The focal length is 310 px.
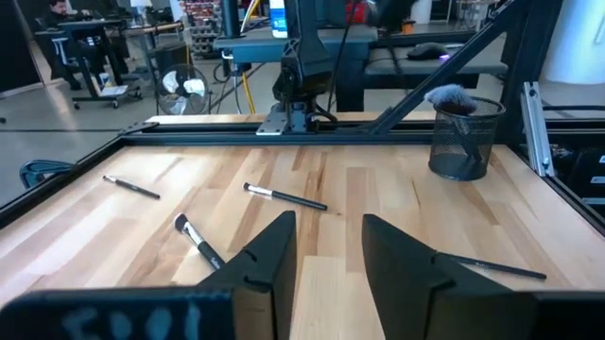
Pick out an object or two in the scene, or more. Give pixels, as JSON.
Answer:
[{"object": "mesh cup", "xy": [464, 142]}]

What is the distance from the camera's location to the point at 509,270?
0.955ft

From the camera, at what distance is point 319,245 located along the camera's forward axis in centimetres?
34.2

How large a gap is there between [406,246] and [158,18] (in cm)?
508.7

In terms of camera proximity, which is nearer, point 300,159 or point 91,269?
point 91,269

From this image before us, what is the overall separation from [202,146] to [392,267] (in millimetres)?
565

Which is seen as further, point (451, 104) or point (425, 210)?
point (451, 104)

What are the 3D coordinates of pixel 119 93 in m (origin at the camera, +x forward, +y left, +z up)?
(3.660, 2.238, 0.950)

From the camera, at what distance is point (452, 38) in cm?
102.1

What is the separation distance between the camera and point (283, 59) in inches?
19.39

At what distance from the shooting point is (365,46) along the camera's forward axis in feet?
2.624

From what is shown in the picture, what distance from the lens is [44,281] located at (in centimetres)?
31.7

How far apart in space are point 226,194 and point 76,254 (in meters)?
0.189

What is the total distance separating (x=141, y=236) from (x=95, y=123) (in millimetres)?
3595

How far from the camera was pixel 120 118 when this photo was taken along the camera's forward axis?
131.14 inches

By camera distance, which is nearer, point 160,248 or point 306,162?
point 160,248

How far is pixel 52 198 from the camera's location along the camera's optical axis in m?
0.459

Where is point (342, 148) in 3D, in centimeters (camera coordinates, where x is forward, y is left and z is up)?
(54.9, -6.7, 4.3)
